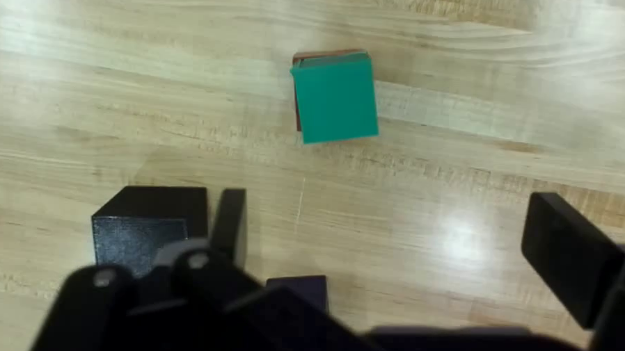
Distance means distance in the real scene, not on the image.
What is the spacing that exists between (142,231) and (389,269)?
0.649 ft

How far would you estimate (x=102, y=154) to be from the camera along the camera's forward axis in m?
0.400

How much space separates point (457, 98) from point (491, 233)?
0.112 meters

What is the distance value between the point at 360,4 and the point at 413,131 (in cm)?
10.1

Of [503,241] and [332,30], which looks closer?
[332,30]

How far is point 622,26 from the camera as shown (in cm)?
36.1

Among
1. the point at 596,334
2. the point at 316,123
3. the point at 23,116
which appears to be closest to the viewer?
the point at 596,334

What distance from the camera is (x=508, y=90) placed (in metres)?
0.376

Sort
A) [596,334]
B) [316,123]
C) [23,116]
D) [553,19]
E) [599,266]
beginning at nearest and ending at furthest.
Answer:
[596,334], [599,266], [316,123], [553,19], [23,116]

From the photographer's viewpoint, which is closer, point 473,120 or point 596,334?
point 596,334

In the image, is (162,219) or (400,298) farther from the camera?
(400,298)

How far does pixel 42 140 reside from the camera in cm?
39.8

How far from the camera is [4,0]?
0.367 metres

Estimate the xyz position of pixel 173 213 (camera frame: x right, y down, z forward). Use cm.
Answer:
(-9.7, 2.6, 35.3)

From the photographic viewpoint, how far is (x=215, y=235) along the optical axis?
0.127 meters

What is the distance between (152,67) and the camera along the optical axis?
0.378m

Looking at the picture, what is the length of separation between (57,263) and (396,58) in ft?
1.068

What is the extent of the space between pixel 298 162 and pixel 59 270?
0.741ft

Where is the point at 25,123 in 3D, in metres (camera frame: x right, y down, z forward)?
(-0.227, -0.041, 0.394)

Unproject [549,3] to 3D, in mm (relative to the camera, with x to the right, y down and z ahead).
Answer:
(165, -120, 358)

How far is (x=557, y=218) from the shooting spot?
14.5 cm

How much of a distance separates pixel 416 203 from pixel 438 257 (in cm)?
4.9

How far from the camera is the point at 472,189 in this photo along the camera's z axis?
1.311ft
